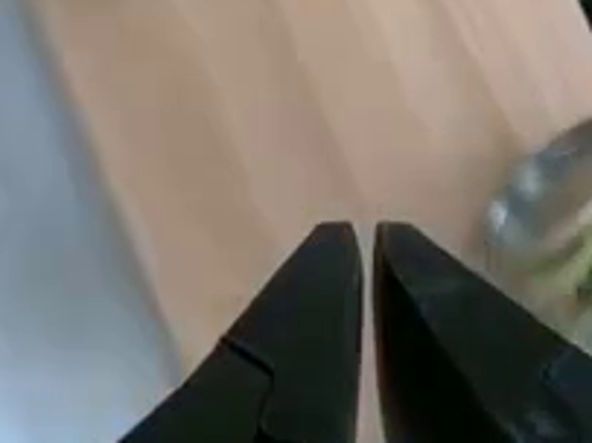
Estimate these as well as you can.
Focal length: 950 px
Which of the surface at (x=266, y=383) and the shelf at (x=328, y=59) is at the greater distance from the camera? the shelf at (x=328, y=59)
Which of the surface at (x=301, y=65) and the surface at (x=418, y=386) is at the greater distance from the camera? the surface at (x=301, y=65)
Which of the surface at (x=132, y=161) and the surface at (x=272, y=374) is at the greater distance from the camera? the surface at (x=132, y=161)
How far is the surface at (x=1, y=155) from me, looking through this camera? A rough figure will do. 35 cm
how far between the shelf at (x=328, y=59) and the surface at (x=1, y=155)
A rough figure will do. 12 cm
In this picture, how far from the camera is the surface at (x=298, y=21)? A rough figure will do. 34 cm
